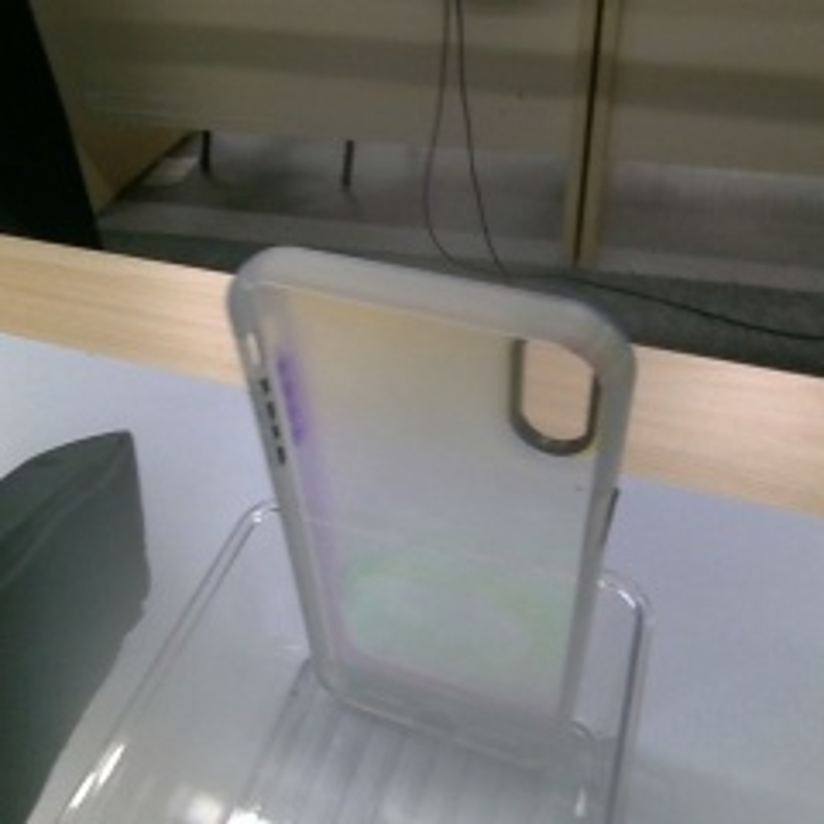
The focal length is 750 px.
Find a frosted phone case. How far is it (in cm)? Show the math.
Pixel: (444, 502)
Opposite edges: (273, 474), (604, 536)
Size in the image = √((604 − 273)² + (536 − 474)²) = 337 px
Real size ≈ 7.3 cm
Depth = focal length × real size / size in the image = 750 × 7.3 / 337 = 16.2 cm
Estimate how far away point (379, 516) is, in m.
0.170
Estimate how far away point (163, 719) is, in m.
0.222
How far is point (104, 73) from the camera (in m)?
1.460
